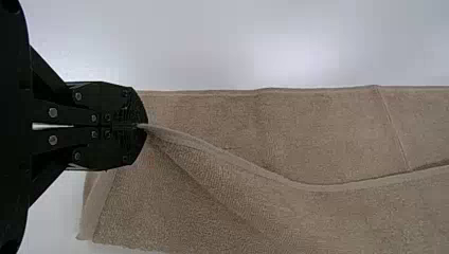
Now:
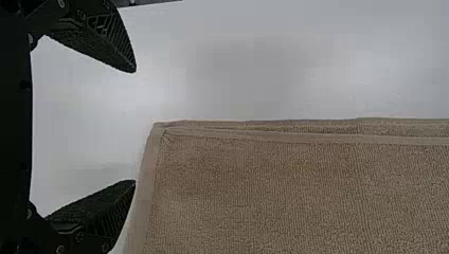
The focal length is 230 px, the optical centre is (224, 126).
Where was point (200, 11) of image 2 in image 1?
out of view
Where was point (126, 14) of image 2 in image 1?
out of view
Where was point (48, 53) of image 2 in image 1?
out of view
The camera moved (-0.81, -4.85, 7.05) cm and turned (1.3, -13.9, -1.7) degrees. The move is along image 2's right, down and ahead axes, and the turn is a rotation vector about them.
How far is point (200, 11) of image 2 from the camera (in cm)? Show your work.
Match in image 1: out of view, so can't triangulate
Depth by eye: about 31.8 cm
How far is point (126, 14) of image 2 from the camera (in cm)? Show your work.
Match in image 1: out of view, so can't triangulate
Depth by eye: about 32.6 cm
